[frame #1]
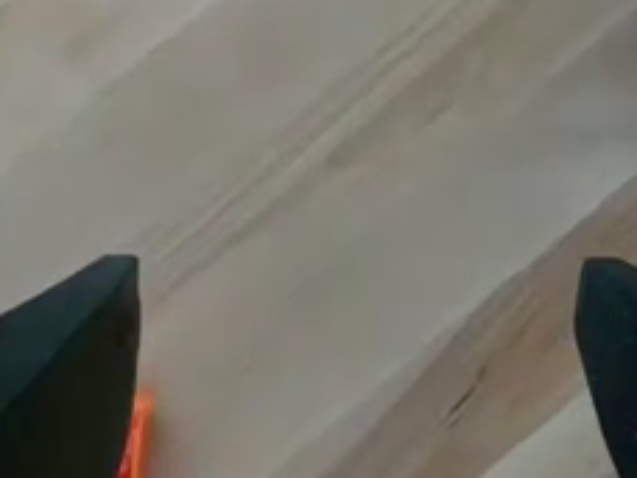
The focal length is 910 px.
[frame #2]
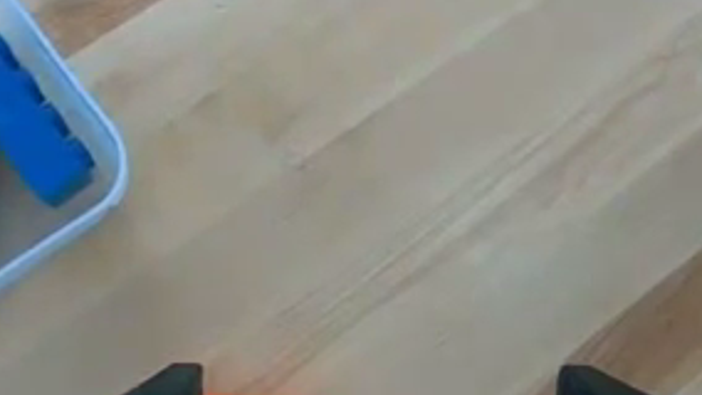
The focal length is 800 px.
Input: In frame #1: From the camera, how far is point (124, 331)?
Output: About 3.8 inches.
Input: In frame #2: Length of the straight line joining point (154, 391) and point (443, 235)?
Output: About 10.2 inches.
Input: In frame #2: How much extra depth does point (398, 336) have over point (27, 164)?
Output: About 2.0 inches.
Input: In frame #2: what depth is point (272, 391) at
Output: About 12.5 inches.
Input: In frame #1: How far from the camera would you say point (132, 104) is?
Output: About 11.7 inches.
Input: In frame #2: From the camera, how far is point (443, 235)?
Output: About 13.5 inches.
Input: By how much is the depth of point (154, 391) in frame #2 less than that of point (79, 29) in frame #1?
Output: 8.1 inches.
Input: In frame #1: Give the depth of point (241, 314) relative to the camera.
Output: About 11.8 inches.
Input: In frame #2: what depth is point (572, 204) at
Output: About 14.0 inches.
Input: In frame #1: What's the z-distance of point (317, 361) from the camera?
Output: About 11.9 inches.
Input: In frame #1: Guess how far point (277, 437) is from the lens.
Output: About 11.8 inches.
